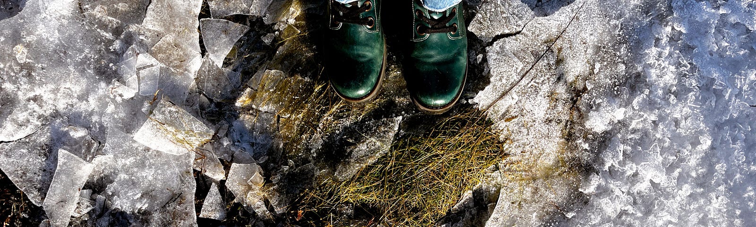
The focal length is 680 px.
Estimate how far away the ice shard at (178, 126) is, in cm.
113.1
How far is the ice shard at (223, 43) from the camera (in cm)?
116.1
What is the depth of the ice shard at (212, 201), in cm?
117.5
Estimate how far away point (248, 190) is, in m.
1.167
